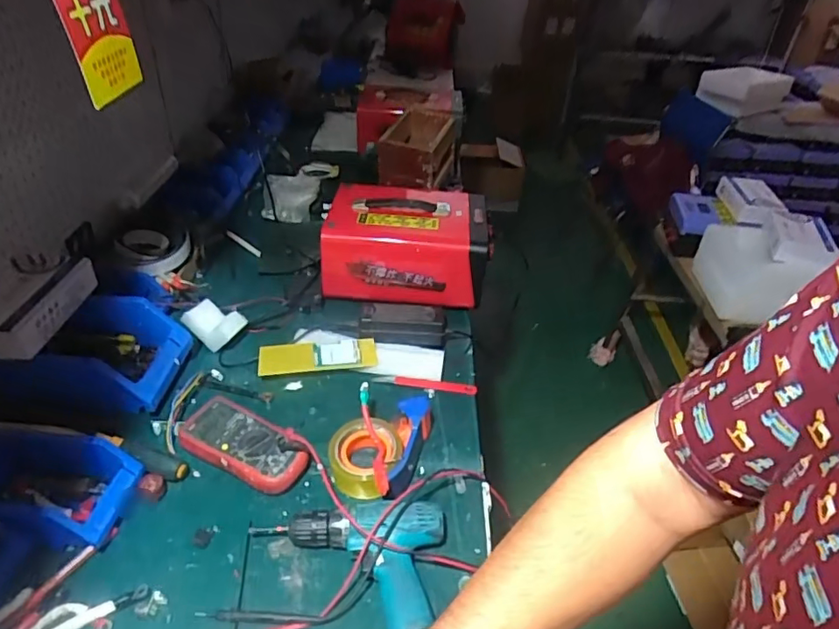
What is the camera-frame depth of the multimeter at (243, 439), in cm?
76.4
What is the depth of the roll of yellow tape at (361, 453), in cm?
75.2
